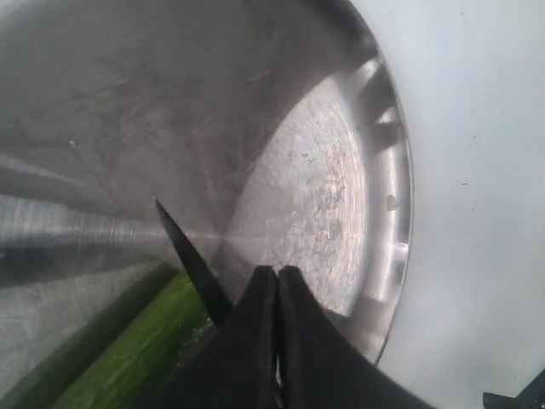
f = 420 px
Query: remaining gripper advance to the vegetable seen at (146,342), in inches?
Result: 0.8 inches
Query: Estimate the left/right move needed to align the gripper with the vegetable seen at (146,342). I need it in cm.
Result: Left 4.6 centimetres
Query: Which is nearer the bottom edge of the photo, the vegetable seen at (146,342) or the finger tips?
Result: The vegetable seen at (146,342)
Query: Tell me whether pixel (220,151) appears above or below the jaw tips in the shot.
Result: Above
